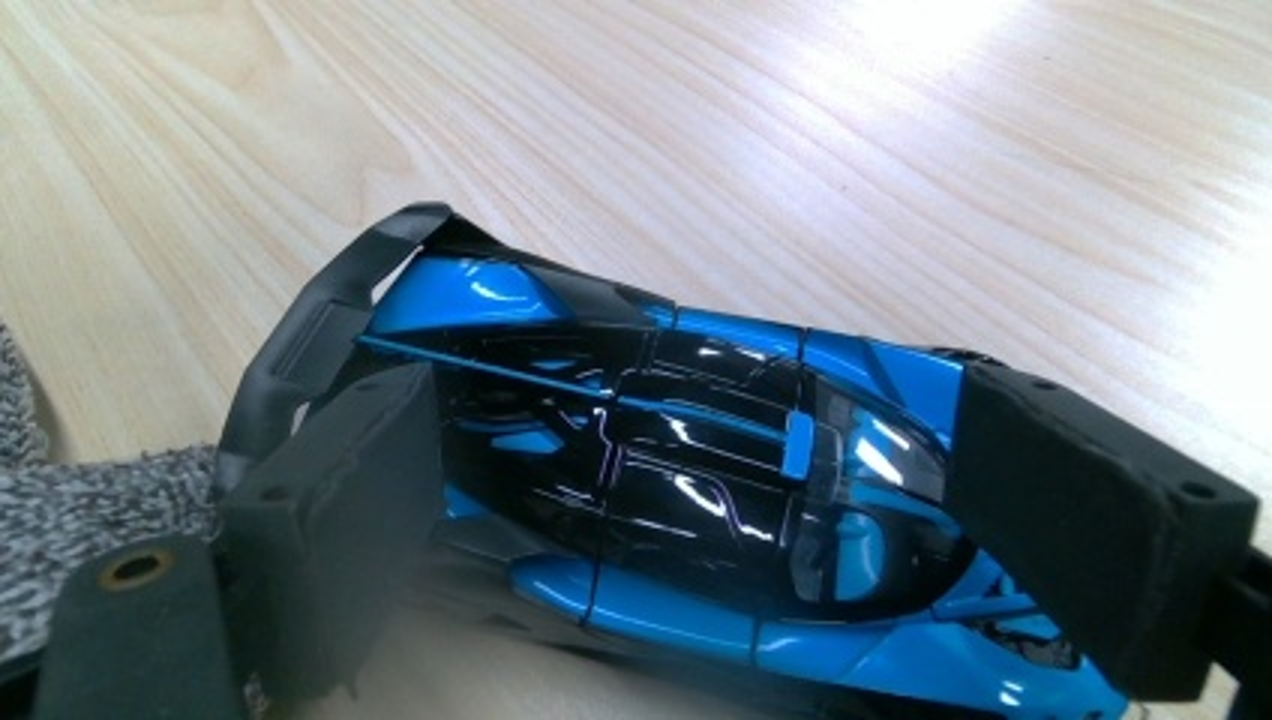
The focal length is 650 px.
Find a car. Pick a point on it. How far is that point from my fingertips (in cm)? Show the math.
Where the fingertips would meet: pixel (686, 397), depth ≈ 11.2 cm
Car: pixel (694, 454), depth ≈ 10.4 cm
Ahead = object depth − fingertip depth = 10.4 − 11.2 = -0.8 cm
Right of the fingertips ≈ 0.1 cm
Down from the fingertips ≈ 0.9 cm
Distance = √(ahead² + right² + down²) = √((-0.8)² + 0.1² + 0.9²) = 1.2 cm
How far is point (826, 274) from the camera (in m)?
0.165
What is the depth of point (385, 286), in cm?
11.9
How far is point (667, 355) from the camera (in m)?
0.111
